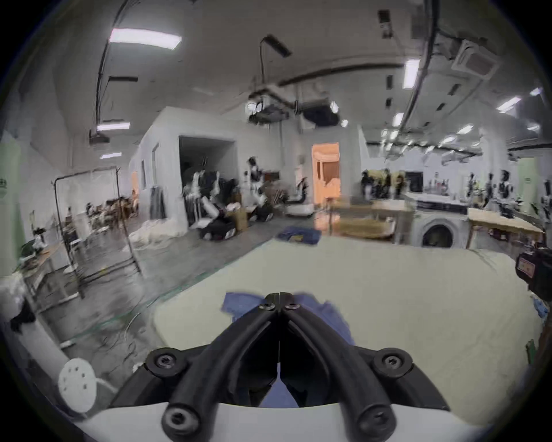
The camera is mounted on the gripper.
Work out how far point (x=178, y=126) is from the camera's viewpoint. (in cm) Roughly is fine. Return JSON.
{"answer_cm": 306}
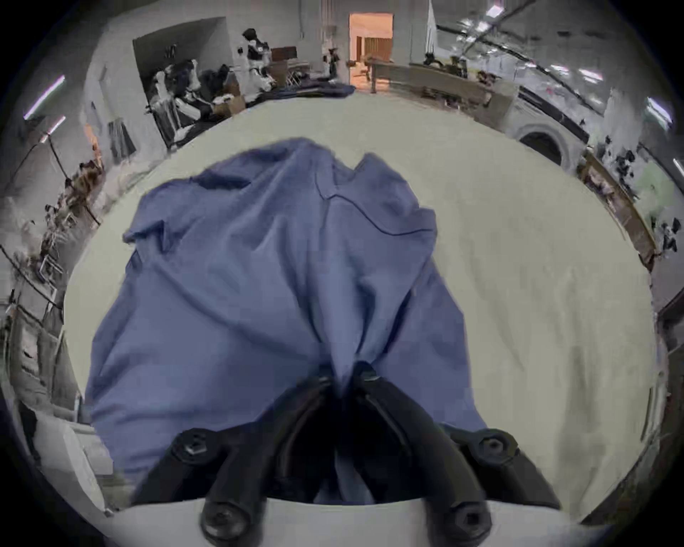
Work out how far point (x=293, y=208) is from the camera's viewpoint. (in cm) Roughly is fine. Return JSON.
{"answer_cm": 16}
